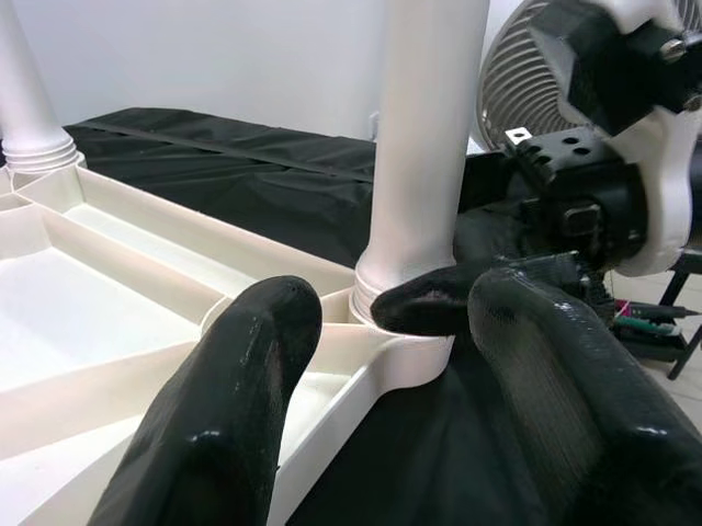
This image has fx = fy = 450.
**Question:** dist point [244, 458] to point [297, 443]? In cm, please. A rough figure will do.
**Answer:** approximately 10 centimeters

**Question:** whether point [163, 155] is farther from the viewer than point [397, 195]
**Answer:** yes

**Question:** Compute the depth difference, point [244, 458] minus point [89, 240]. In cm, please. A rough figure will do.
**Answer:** approximately -21 centimeters

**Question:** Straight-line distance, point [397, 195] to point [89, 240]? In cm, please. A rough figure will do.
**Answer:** approximately 20 centimeters

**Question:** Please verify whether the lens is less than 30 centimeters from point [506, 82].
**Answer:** no

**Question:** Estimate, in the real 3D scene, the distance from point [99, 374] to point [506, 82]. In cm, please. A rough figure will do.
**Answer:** approximately 45 centimeters

